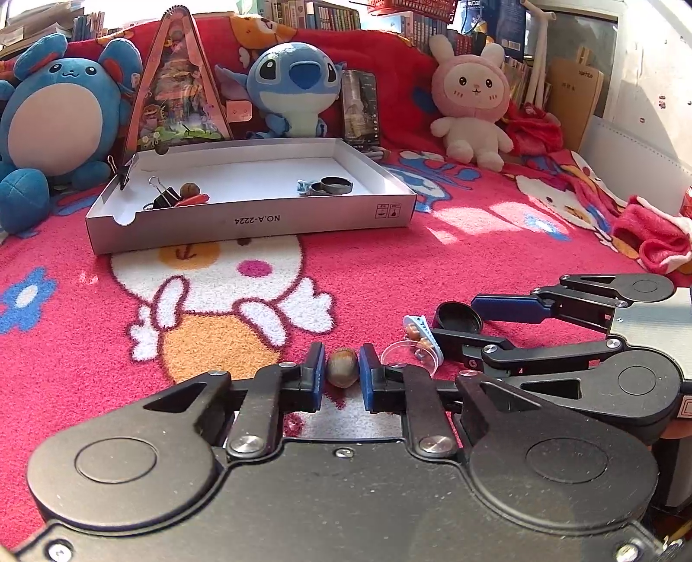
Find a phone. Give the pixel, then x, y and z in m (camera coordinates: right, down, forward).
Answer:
(360,108), at (0.031, -0.303, 0.545)

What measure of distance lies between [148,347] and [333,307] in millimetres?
118

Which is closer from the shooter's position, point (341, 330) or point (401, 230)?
point (341, 330)

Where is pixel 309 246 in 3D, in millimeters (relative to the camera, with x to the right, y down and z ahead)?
(-29, -22, 266)

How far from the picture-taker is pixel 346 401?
15.0cm

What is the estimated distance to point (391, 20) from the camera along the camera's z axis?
528 mm

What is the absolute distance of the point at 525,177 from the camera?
552 millimetres

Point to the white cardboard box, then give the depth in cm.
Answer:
[242,221], 24.9 cm

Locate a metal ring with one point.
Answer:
(336, 185)

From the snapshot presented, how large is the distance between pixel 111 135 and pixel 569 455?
52.3 cm

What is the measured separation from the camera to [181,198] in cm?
30.0

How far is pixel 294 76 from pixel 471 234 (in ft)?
1.06

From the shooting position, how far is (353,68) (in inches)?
20.52

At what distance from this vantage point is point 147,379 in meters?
0.14

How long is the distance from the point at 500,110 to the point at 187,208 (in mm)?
608

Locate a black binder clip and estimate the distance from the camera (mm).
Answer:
(167, 197), 280 mm

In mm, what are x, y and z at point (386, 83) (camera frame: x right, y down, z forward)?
(82, -369, 552)

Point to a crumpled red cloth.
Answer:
[649, 234]

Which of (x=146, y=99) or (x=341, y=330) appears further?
(x=146, y=99)

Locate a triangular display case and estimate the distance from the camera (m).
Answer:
[177,87], 0.356 m

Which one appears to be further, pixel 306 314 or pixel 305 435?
pixel 306 314

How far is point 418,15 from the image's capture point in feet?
1.72

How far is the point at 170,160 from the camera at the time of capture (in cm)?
38.2
